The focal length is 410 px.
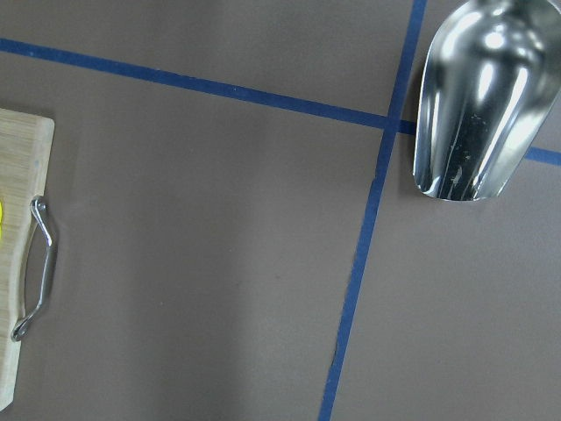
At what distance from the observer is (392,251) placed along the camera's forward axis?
0.329 meters

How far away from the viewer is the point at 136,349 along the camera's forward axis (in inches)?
13.29

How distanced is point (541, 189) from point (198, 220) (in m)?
0.276

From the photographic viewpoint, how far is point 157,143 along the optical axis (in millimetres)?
322

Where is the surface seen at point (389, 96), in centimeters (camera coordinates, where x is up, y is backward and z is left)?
(8.9, -31.8, -8.5)

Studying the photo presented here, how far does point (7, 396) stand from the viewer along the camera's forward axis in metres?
0.333

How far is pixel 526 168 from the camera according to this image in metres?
0.322

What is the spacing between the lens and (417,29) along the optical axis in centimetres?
31.3

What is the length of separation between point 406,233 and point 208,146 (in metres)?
0.174

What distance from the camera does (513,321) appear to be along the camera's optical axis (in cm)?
33.3

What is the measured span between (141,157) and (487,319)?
311 millimetres

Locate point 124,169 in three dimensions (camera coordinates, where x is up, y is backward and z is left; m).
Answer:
(0.032, -0.324, 0.126)

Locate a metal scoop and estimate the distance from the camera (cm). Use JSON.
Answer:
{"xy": [478, 105], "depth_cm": 29.0}

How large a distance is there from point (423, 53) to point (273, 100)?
0.402 ft

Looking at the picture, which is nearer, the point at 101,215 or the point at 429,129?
the point at 429,129

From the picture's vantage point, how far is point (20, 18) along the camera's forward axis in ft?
1.032

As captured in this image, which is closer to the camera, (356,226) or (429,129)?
(429,129)
